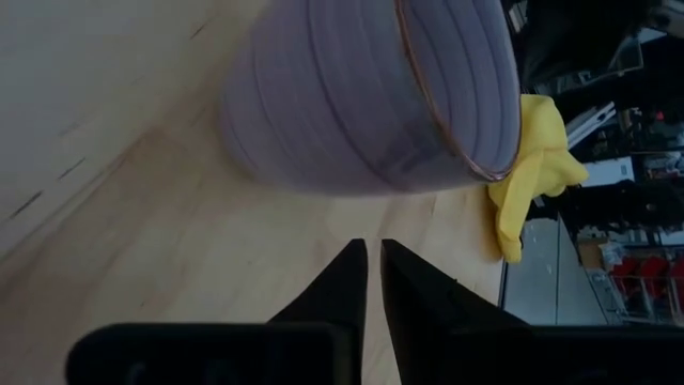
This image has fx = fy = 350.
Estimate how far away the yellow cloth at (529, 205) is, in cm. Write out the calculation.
Real size ≈ 16.8 cm
Opposite edges: (509, 261), (562, 118)
Size in pixels = √((562 − 509)² + (261 − 118)²) = 153 px
Distance from the camera = focal length × real size ÷ size in pixels = 350 × 16.8 ÷ 153 = 38.4 cm
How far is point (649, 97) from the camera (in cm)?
41.3
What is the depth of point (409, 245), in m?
0.249
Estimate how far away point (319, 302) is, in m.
0.064
